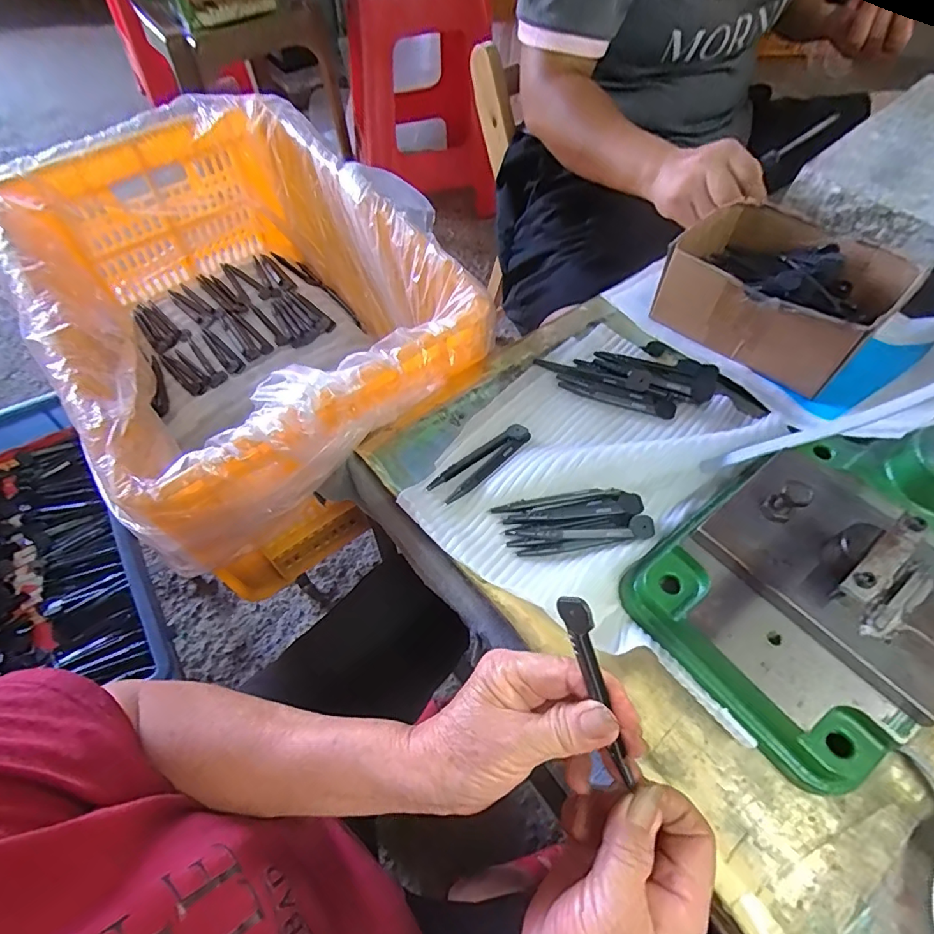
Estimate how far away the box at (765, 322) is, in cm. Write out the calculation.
Edges: (676, 238), (871, 334)
Physical span: about 18.9 cm
Apparent span = sqrt((871 - 676)^2 + (334 - 238)^2) = 217 px
Focal length: about 510 px
Depth = focal length * physical span / apparent span = 510 * 18.9 / 217 = 44.4 cm
